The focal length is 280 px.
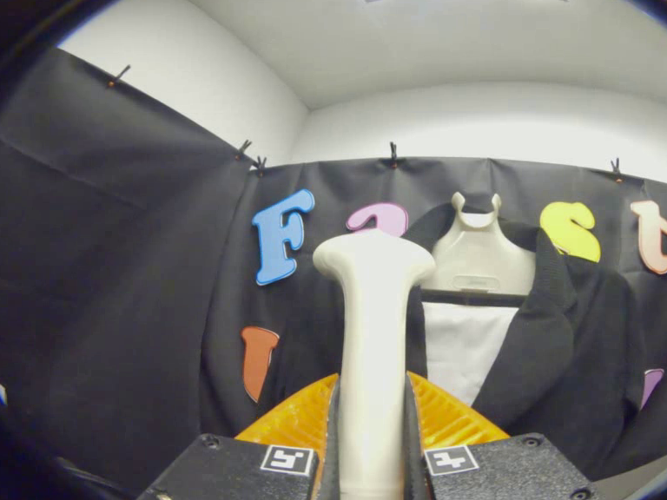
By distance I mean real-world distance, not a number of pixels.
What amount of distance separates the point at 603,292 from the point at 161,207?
1.02 metres

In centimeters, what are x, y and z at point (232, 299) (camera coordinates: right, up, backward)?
(-34.8, -18.4, -89.4)

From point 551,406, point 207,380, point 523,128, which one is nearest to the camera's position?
point 551,406

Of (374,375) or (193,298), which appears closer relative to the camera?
(374,375)

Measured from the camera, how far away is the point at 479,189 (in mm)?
775

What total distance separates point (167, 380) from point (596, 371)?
1.00 metres

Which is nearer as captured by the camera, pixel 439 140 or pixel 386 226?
pixel 386 226

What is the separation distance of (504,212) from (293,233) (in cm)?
66.1

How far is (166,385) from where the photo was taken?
0.66 metres

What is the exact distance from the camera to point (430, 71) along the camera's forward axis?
1481mm

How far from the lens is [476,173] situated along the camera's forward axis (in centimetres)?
80.5

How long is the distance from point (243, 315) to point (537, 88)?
2187 millimetres

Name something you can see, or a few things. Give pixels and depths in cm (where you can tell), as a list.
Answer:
- black jacket (559, 354): 15.3 cm
- white hanger form (478, 259)
- garment steamer (372, 354): 11.8 cm

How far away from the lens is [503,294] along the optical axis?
0.714 feet

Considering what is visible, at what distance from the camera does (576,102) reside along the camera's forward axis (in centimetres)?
95.0

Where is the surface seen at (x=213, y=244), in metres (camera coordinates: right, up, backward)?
(-0.434, 0.027, -0.939)

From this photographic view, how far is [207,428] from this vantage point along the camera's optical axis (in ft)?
2.33

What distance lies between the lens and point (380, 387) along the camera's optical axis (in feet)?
0.34
